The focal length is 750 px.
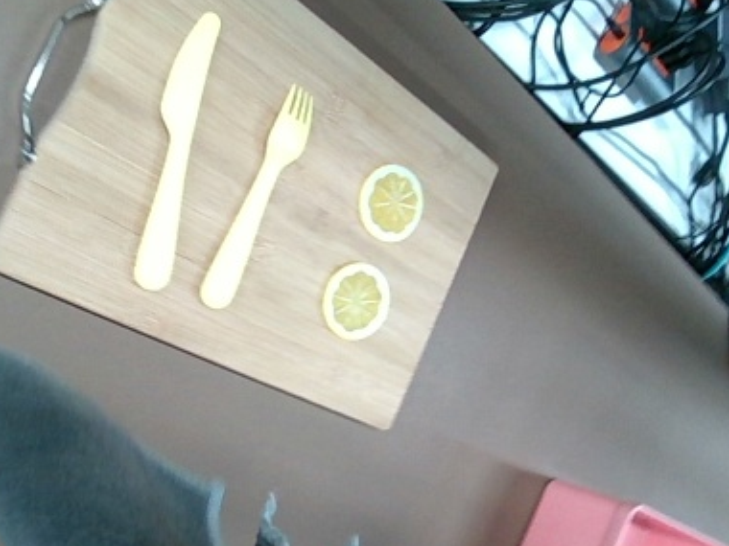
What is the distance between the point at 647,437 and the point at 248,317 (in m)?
0.570

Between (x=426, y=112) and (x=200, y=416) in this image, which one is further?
(x=426, y=112)

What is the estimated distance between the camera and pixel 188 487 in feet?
0.594

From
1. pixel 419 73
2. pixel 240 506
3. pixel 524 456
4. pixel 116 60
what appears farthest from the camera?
pixel 524 456

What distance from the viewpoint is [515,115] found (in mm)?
667

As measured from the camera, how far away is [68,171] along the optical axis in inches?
17.10

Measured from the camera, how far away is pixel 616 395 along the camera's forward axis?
82.5cm

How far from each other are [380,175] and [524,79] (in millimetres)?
180

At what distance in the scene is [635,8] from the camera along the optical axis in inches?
28.34

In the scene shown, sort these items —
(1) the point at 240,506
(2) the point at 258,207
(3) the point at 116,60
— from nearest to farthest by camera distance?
(3) the point at 116,60, (2) the point at 258,207, (1) the point at 240,506

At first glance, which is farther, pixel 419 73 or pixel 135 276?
pixel 419 73

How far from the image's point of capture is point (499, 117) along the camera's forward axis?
655mm

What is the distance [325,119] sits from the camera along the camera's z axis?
0.539 meters

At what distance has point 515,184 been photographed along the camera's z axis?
67.9 cm

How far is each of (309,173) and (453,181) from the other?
144 millimetres

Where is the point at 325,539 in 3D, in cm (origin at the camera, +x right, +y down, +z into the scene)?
(-3.3, 22.0, 59.7)

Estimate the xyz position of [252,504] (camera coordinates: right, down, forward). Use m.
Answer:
(-0.086, 0.177, 0.550)

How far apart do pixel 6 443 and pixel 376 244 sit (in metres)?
0.424

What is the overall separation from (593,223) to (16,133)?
54.1 centimetres

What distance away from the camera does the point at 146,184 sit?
1.517ft

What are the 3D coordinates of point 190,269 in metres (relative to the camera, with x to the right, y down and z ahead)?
(-0.115, -0.002, 0.487)

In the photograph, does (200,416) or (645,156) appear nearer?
(200,416)

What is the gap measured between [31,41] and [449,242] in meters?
0.353
